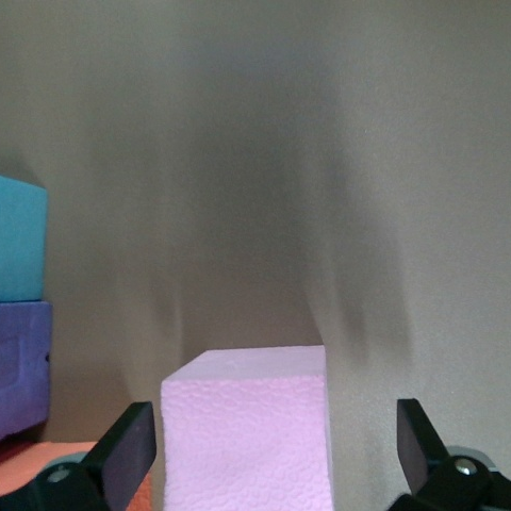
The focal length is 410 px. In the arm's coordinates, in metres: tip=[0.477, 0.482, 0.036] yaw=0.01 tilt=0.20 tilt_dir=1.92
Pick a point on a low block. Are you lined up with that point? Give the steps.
Low block: at (243, 410)
Spot straight below the gripper: (276, 407)
Gap right in the picture ≈ -0.009 m
Gap up in the picture ≈ 0.005 m
Picture right, in the arm's axes = (cos(yaw), sin(yaw)) = (cos(0.01), sin(0.01)) = (1.000, 0.010)
Picture up, in the arm's axes = (-sin(yaw), cos(yaw)) = (-0.010, 1.000)
Move = gap right × picture right + gap up × picture up = -0.009 × (1.000, 0.010) + 0.005 × (-0.010, 1.000) = (-0.009, 0.005) m
Target = tip + move = (0.477, 0.482) + (-0.009, 0.005) = (0.468, 0.487) m
Length of the move = √((-0.009)² + 0.005²) = 0.010 m
Lined up (within 0.02 m)? 0.010 < 0.02, so yes
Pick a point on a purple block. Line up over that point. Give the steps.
Purple block: at (4, 335)
Spot straight below the gripper: (276, 407)
Gap right in the picture ≈ -0.125 m
Gap up in the picture ≈ 0.027 m
Picture right, in the arm's axes = (cos(yaw), sin(yaw)) = (cos(0.01), sin(0.01)) = (1.000, 0.010)
Picture up, in the arm's axes = (-sin(yaw), cos(yaw)) = (-0.010, 1.000)
Move = gap right × picture right + gap up × picture up = -0.125 × (1.000, 0.010) + 0.027 × (-0.010, 1.000) = (-0.125, 0.026) m
Target = tip + move = (0.477, 0.482) + (-0.125, 0.026) = (0.352, 0.508) m
Length of the move = √((-0.125)² + 0.026²) = 0.128 m
Lined up before the move (within 0.02 m)? 0.128 ≥ 0.02, so no
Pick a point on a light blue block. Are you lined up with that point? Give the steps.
Light blue block: at (1, 208)
Spot straight below the gripper: (276, 407)
Gap right in the picture ≈ -0.129 m
Gap up in the picture ≈ 0.086 m
Picture right, in the arm's axes = (cos(yaw), sin(yaw)) = (cos(0.01), sin(0.01)) = (1.000, 0.010)
Picture up, in the arm's axes = (-sin(yaw), cos(yaw)) = (-0.010, 1.000)
Move = gap right × picture right + gap up × picture up = -0.129 × (1.000, 0.010) + 0.086 × (-0.010, 1.000) = (-0.130, 0.085) m
Target = tip + move = (0.477, 0.482) + (-0.130, 0.085) = (0.347, 0.567) m
Length of the move = √((-0.130)² + 0.085²) = 0.155 m
Lined up (within 0.02 m)? 0.155 ≥ 0.02, so no
